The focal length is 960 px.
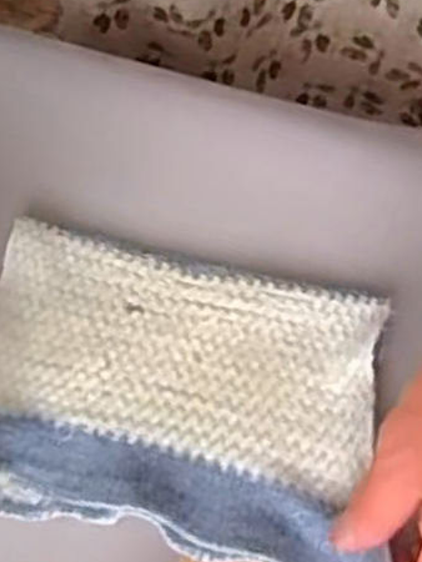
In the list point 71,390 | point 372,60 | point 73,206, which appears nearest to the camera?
point 71,390

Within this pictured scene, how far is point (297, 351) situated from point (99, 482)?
104mm

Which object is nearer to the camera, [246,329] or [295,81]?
[246,329]

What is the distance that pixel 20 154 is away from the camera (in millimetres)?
494

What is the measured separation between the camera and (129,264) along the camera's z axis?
443mm

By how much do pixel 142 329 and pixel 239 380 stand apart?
0.158ft

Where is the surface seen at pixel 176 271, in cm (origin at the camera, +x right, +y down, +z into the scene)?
(-1.6, -0.4, 44.1)

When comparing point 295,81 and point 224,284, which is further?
point 295,81

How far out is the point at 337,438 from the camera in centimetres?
41.8

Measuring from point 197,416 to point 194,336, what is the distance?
0.036m

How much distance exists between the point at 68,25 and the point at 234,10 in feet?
0.378

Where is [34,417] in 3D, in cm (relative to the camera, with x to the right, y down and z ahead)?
(-7.6, 5.9, 41.5)

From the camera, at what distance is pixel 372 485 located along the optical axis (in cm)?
36.5

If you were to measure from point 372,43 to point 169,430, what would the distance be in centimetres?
40.6

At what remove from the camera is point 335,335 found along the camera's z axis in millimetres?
434

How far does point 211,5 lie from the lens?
0.630m

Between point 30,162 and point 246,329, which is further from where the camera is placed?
point 30,162

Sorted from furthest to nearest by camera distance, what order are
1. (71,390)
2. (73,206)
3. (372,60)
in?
(372,60), (73,206), (71,390)

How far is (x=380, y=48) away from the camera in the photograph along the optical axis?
71.3 cm

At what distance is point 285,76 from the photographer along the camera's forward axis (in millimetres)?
752

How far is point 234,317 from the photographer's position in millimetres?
436

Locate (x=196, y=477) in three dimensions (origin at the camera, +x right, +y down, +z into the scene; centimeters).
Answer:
(-0.6, 8.2, 40.8)

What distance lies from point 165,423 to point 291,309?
3.03 inches
